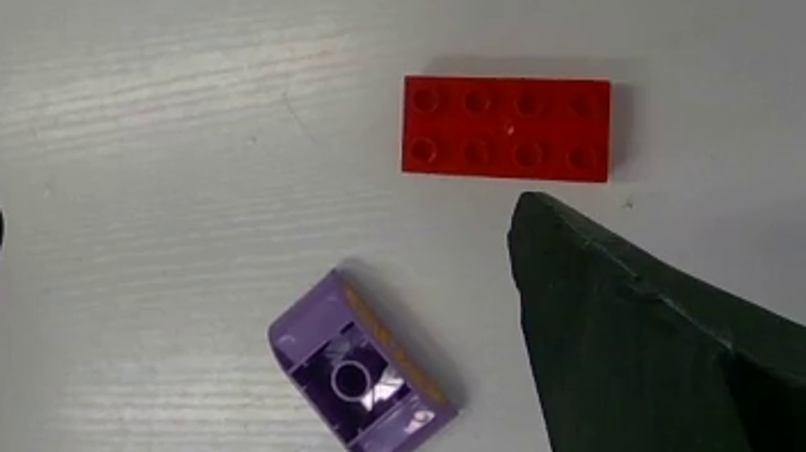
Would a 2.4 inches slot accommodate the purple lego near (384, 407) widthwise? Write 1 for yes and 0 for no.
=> 1
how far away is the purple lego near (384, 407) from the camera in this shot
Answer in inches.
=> 11.5 inches
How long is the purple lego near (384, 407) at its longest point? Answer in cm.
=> 5.9 centimetres
